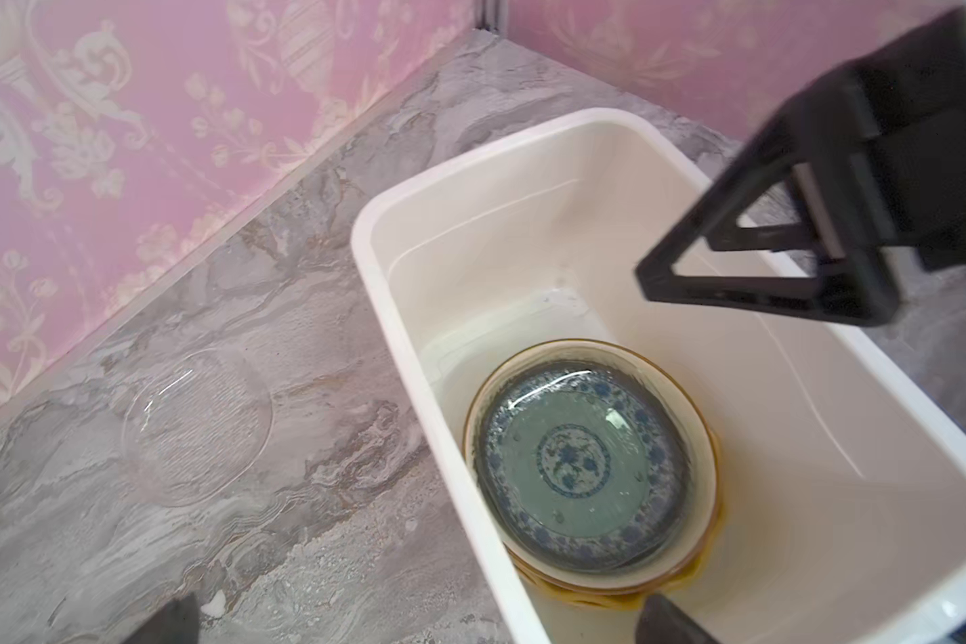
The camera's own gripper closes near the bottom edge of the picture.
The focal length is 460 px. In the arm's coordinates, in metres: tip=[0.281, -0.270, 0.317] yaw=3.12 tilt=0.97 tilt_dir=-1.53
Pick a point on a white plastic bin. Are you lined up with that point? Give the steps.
White plastic bin: at (870, 541)
Where the gripper would land if it went straight down: (453, 625)
Error right in the picture ~ 0.231 m
Error up in the picture ~ 0.037 m
Picture right, in the arm's axes = (cos(yaw), sin(yaw)) = (cos(3.12), sin(3.12)) = (-1.000, 0.022)
Picture up, in the arm's axes = (-sin(yaw), cos(yaw)) = (-0.022, -1.000)
Move = error right * picture right + error up * picture up = 0.231 * (-1.000, 0.022) + 0.037 * (-0.022, -1.000) = (-0.232, -0.032) m
Target = tip + move = (0.281, -0.270) + (-0.232, -0.032) = (0.049, -0.302) m
Distance to move = sqrt((-0.232)**2 + (-0.032)**2) = 0.234 m
Lined up (within 0.02 m)? 0.234 >= 0.02, so no
